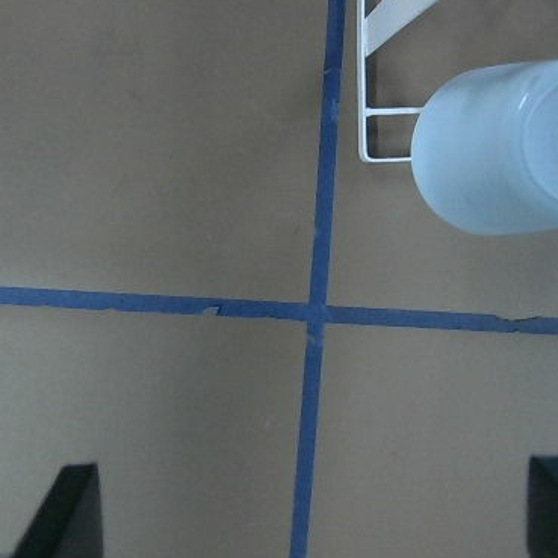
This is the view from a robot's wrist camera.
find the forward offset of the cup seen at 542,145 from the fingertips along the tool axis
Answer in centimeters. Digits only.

8.7

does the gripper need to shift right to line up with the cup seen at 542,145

yes

